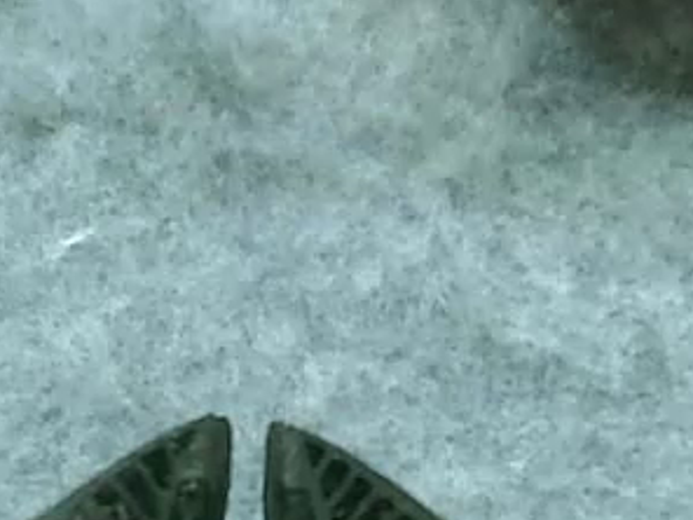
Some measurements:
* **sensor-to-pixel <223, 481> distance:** 12 cm
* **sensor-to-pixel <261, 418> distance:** 14 cm
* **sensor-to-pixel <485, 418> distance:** 14 cm
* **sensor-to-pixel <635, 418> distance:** 14 cm
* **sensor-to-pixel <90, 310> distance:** 15 cm
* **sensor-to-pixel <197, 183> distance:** 15 cm
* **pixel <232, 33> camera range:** 15 cm
